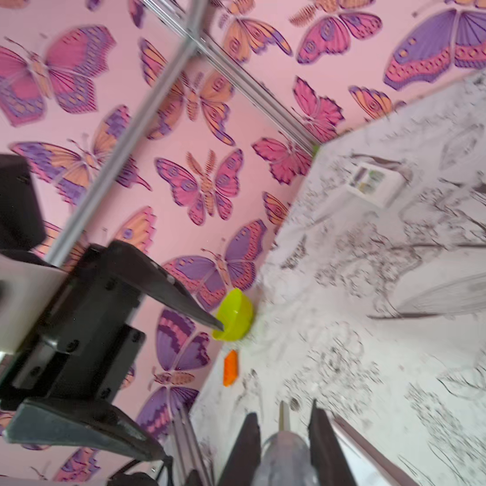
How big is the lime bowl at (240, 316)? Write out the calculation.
Actual size ≈ 10.6 cm
Edges: (229, 341), (239, 289)
Apparent size = sqrt((239 - 229)^2 + (341 - 289)^2) = 53 px
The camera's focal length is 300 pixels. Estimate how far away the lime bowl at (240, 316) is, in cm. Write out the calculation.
Depth = focal length * actual size / apparent size = 300 * 10.6 / 53 = 60.0 cm
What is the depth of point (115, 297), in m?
0.202
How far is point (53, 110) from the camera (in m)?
0.597
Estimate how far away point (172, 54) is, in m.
0.686
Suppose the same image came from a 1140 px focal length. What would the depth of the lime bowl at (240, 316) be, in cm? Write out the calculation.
Depth = focal length * actual size / apparent size = 1140 * 10.6 / 53 = 228.0 cm
